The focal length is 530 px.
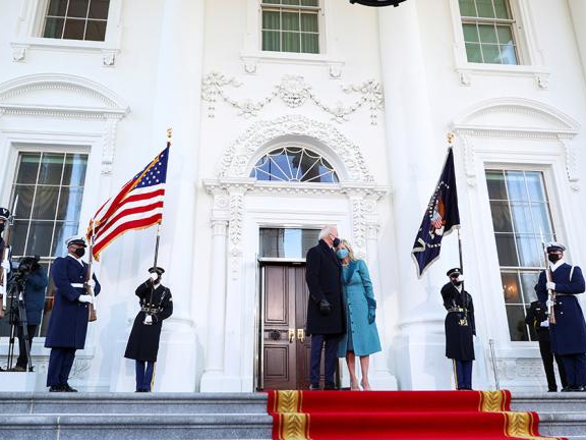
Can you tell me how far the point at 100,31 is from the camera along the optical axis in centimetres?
860

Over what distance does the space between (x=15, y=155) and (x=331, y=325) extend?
531 cm

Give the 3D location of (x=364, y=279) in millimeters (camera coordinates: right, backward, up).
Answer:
(744, -5500, -618)

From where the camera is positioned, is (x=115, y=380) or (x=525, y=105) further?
(x=525, y=105)

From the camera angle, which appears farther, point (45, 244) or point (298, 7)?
point (298, 7)

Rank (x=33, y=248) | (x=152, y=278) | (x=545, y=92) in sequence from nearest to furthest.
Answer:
(x=152, y=278) < (x=33, y=248) < (x=545, y=92)

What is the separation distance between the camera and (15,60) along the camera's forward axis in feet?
25.9

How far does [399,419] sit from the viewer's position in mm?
3853

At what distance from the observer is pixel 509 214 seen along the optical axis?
7.95 m

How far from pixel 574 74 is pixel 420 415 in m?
7.24

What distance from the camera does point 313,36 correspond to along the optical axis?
9053 mm

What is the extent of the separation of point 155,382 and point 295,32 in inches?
239

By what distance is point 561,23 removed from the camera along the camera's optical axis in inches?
361

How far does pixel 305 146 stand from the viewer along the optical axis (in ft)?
26.9

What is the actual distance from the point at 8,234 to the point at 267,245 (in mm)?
3320

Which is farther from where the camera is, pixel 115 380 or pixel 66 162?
pixel 66 162

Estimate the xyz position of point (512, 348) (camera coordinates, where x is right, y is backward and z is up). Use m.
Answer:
(2.90, -6.99, -1.70)

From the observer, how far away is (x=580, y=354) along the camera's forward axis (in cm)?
576

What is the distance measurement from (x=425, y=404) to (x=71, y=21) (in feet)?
25.9

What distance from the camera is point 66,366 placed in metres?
5.34

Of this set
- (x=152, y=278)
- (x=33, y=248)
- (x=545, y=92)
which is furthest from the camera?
(x=545, y=92)

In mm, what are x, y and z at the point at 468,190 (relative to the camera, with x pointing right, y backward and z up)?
(2593, -7829, 427)

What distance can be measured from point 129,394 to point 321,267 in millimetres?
2190
